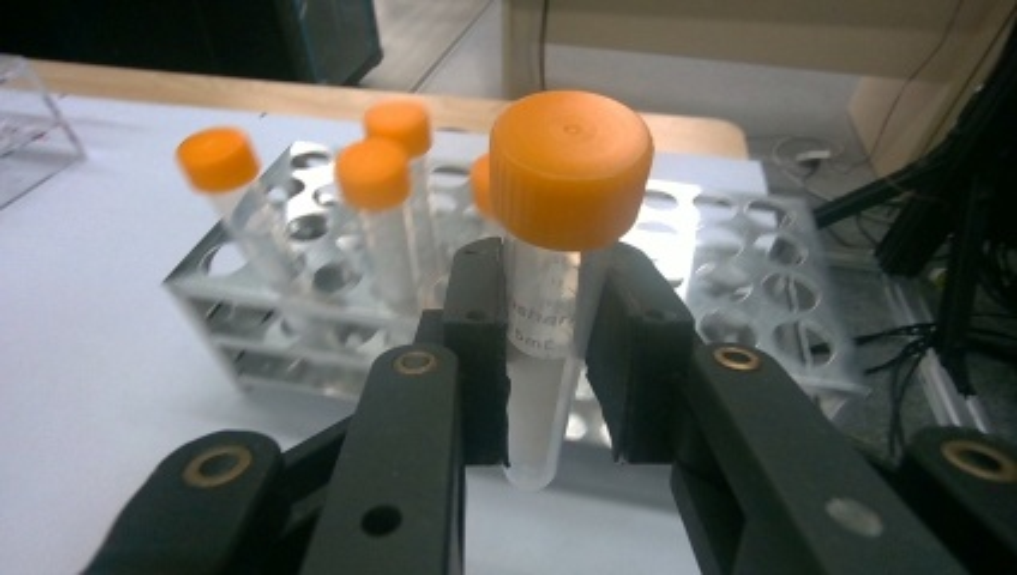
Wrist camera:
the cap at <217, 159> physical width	0.8 inches.
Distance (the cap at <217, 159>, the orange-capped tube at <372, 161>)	1.9 inches.
